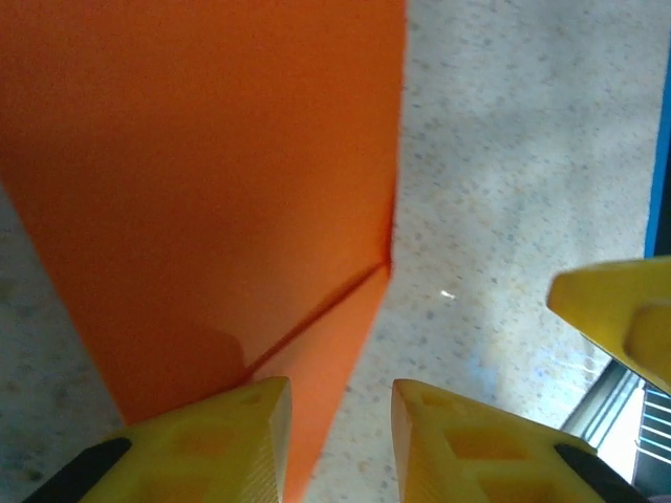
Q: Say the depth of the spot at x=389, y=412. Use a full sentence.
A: In this image, the depth of the spot at x=389, y=412 is roughly 15 centimetres.
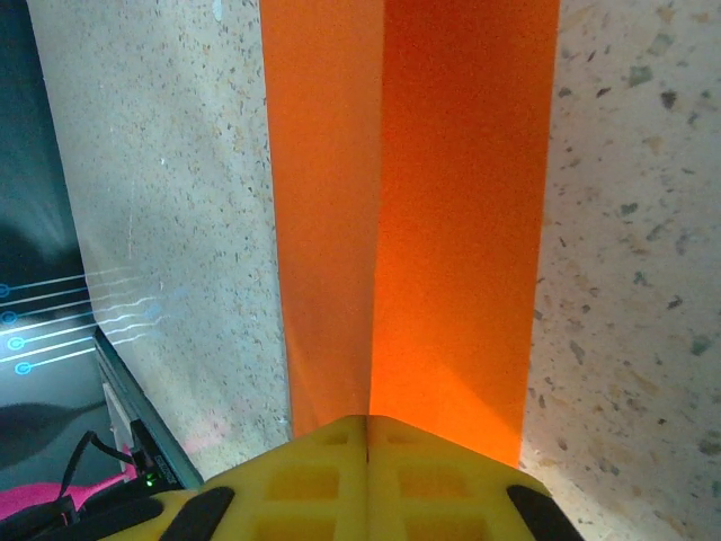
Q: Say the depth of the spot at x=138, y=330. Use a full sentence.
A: In this image, the depth of the spot at x=138, y=330 is roughly 38 centimetres.
